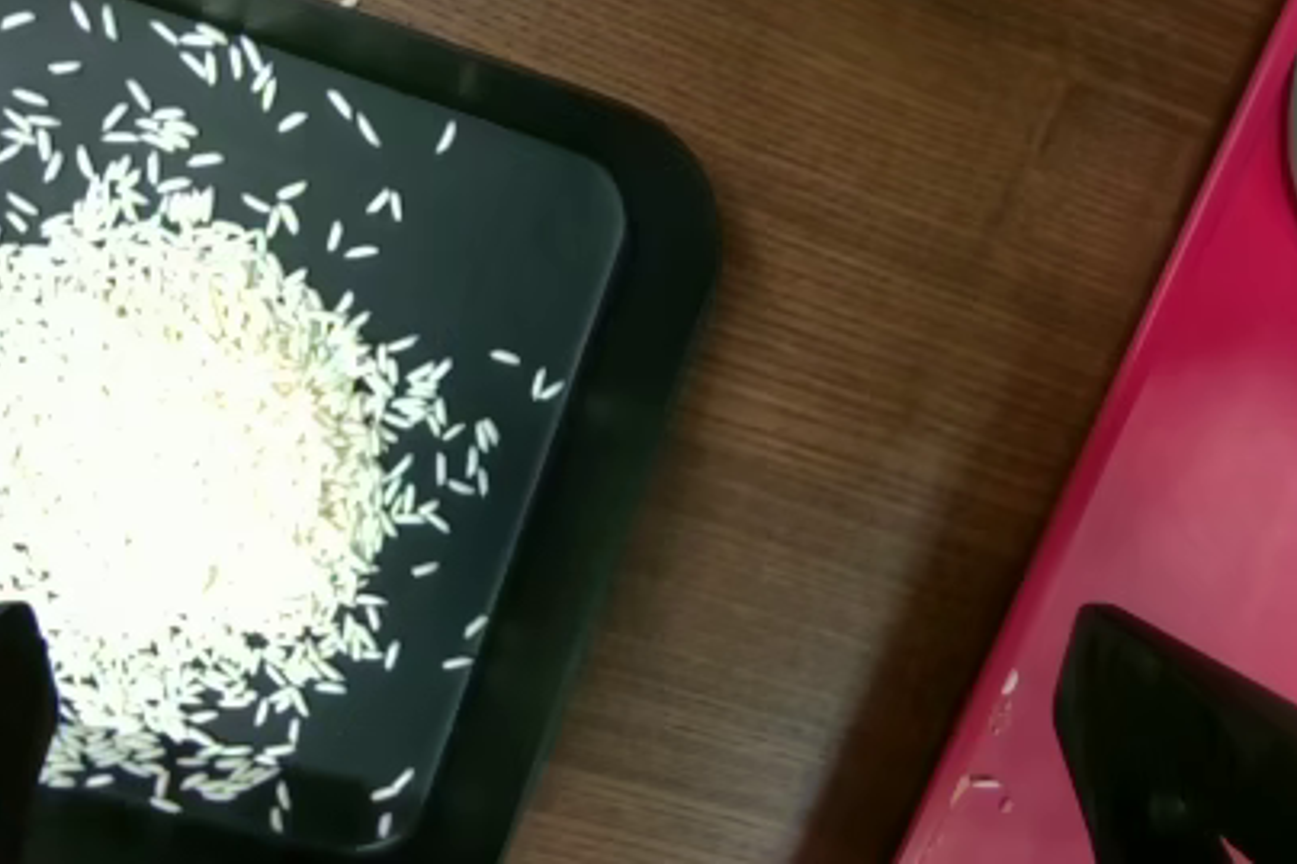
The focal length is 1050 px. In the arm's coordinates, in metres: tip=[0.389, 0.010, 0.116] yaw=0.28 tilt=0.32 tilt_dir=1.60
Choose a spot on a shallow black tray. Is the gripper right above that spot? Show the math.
Shallow black tray: at (595, 168)
Going straight down, the gripper lands at: (509, 364)
Offset right in the picture ≈ 0.018 m
Offset up in the picture ≈ 0.041 m
Picture right, in the arm's axes = (cos(yaw), sin(yaw)) = (cos(0.28), sin(0.28)) = (0.961, 0.276)
Picture up, in the arm's axes = (-sin(yaw), cos(yaw)) = (-0.276, 0.961)
Move = offset right × picture right + offset up × picture up = 0.018 × (0.961, 0.276) + 0.041 × (-0.276, 0.961) = (0.006, 0.044) m
Goal = tip + move = (0.389, 0.010) + (0.006, 0.044) = (0.395, 0.054) m
Length of the move = √(0.006² + 0.044²) = 0.044 m
Lined up (within 0.02 m)? 0.044 ≥ 0.02, so no
